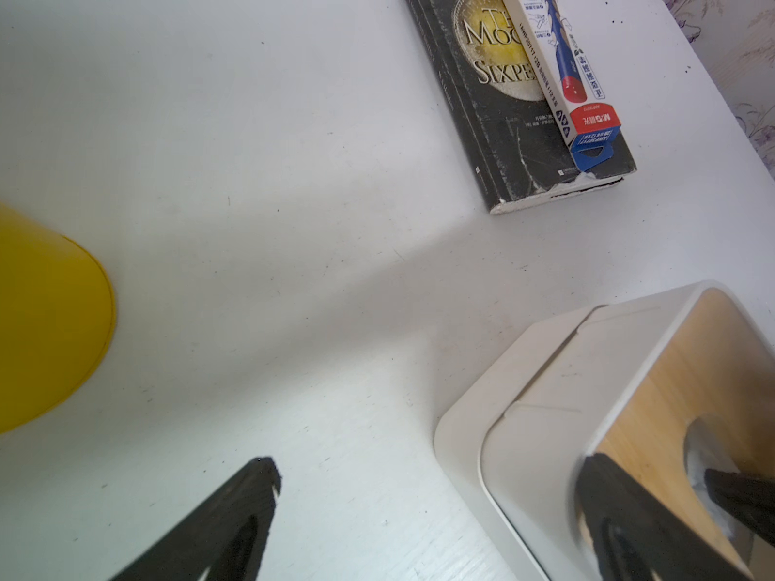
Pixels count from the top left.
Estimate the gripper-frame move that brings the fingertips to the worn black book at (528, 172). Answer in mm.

Head 75 mm right, 49 mm up and 196 mm forward.

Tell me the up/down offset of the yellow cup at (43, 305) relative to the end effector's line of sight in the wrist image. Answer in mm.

That's 29 mm up, gripper frame.

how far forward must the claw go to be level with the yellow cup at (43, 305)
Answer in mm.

Roughly 41 mm ahead of the tips.

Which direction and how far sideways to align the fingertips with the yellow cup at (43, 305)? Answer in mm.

About 141 mm left.

